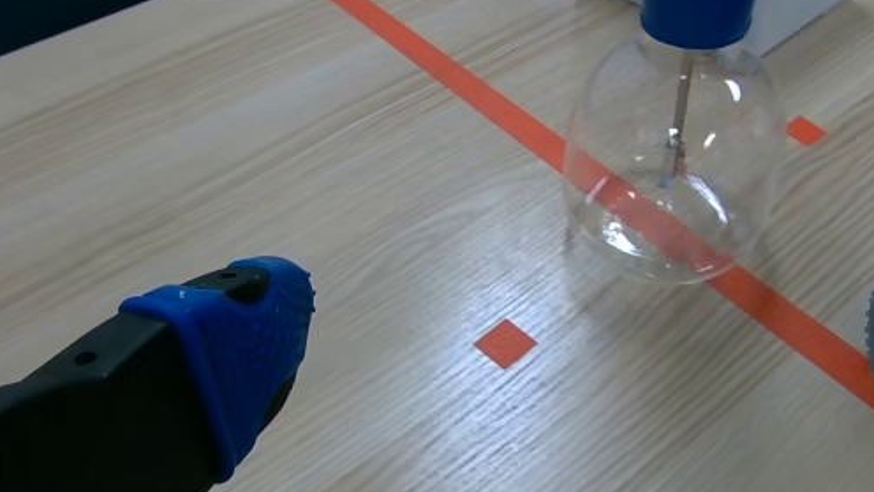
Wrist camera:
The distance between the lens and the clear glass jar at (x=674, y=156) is 10.3 inches.
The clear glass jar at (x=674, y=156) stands 4.0 inches high.
